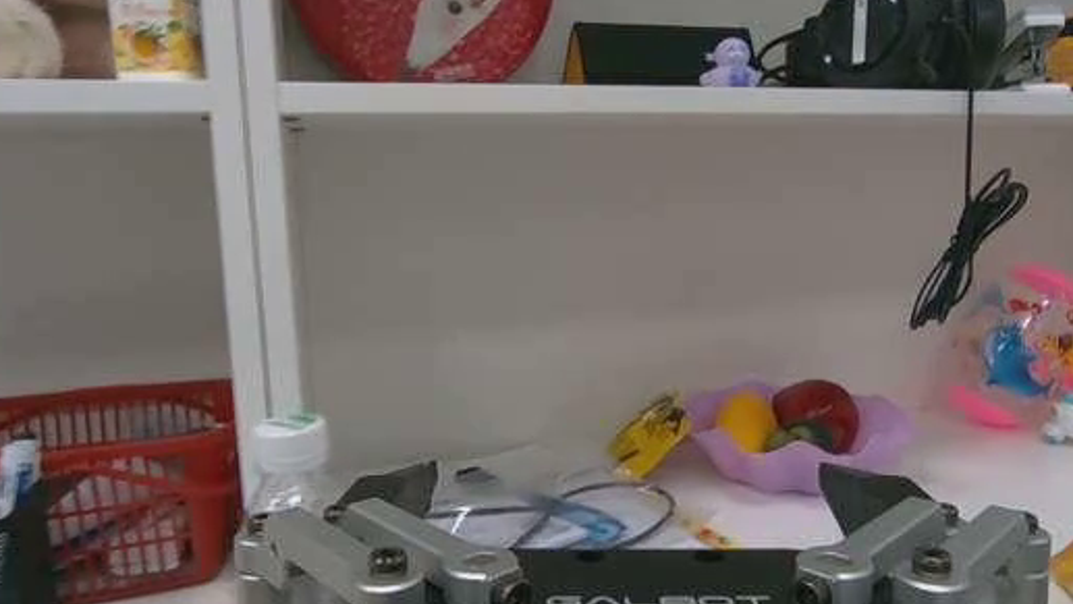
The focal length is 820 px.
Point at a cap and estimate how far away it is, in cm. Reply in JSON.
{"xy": [289, 443], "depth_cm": 35.5}
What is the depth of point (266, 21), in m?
0.47
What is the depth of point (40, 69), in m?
0.48
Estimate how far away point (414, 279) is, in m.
0.75
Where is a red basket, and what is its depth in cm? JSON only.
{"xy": [140, 478], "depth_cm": 52.8}
